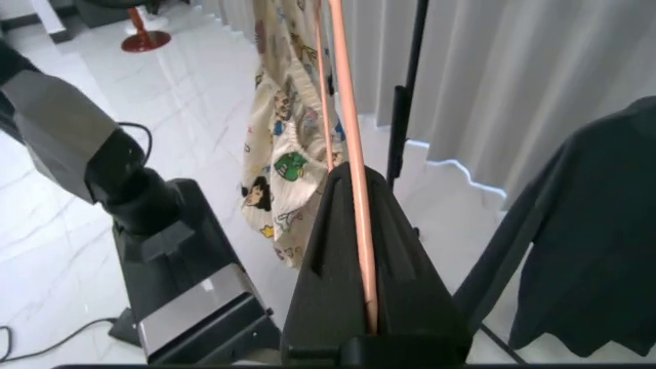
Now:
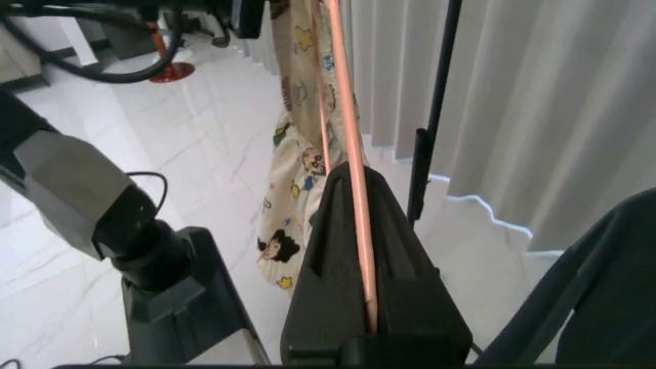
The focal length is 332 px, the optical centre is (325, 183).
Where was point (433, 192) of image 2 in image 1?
[412, 156]
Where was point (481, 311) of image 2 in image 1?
[457, 266]
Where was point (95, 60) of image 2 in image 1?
[63, 28]
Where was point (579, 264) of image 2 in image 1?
[537, 196]
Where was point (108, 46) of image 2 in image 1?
[75, 13]
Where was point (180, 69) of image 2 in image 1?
[156, 38]
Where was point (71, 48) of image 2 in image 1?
[35, 15]
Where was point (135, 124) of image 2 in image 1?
[111, 95]
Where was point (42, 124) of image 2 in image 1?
[25, 64]
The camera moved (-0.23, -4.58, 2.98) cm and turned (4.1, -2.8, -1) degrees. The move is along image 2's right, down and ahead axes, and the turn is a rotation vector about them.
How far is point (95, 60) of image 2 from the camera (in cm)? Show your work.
Match in image 1: (63, 28)
Lens distortion: small
With the camera's turn undone = (63, 28) rotated by (-4.1, 2.8, 1) degrees = (98, 57)
Parallax in x = 98 − 95 = 3 px, too small to triangulate
Depth by eye ≈ 294.7 cm
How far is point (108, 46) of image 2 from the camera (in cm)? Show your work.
Match in image 1: (75, 13)
Lens distortion: small
With the camera's turn undone = (75, 13) rotated by (-4.1, 2.8, 1) degrees = (110, 43)
Parallax in y = 43 − 46 = -3 px, too small to triangulate
Depth by eye ≈ 312.3 cm
